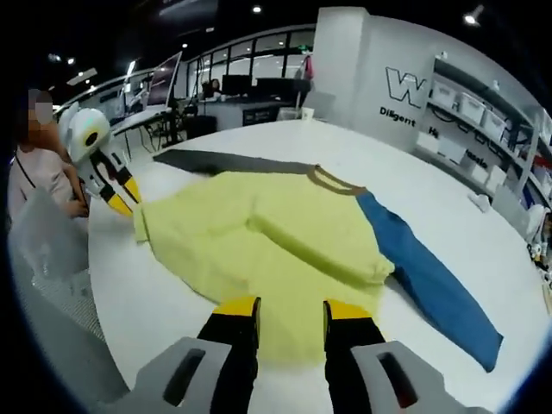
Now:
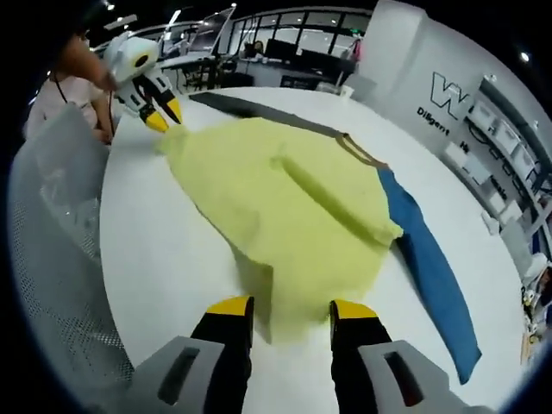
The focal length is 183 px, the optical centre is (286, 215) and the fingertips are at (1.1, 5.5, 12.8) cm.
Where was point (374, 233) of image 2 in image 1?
[365, 277]
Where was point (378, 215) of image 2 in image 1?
[366, 254]
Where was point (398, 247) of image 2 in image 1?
[393, 278]
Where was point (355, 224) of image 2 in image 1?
[344, 273]
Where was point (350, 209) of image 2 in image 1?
[337, 259]
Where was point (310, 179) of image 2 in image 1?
[290, 238]
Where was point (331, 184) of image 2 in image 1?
[312, 234]
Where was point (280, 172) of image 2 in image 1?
[258, 233]
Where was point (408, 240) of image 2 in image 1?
[402, 273]
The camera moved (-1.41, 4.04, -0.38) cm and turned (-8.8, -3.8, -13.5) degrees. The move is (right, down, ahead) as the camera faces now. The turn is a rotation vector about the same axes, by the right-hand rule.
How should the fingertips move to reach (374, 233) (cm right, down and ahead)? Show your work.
In image 1: (365, 277)
Lens distortion: too large to triangulate
Estimated depth ≈ 20.2 cm
Right of the camera ≈ 10.7 cm
Down from the camera ≈ 2.1 cm
From the fingertips = (right, down, depth) − fingertips = (10.7, 2.1, 20.2) − (1.1, 5.5, 12.8) = (9.6, -3.4, 7.4) cm
If I closed now, would that point be between the fingertips? no
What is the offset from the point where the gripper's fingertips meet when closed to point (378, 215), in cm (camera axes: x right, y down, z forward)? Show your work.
In image 1: (366, 254)
Lens distortion: too large to triangulate
Estimated depth ≈ 23.2 cm
Right of the camera ≈ 12.8 cm
Down from the camera ≈ -0.1 cm
From the fingertips = (right, down, depth) − fingertips = (12.8, -0.1, 23.2) − (1.1, 5.5, 12.8) = (11.7, -5.6, 10.4) cm
If I closed now, would that point be between the fingertips? no
